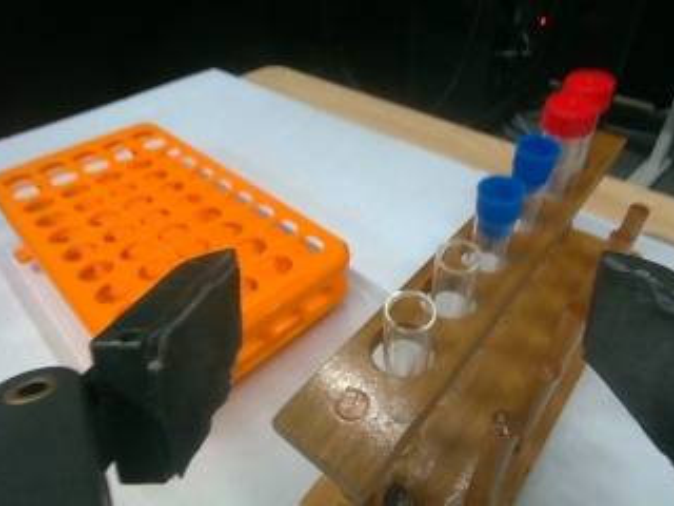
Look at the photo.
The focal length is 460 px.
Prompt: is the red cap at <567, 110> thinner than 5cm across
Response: yes

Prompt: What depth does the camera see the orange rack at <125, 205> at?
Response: 28.4cm

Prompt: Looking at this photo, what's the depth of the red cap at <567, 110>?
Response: 18.2cm

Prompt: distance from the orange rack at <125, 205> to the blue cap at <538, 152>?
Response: 24.2cm

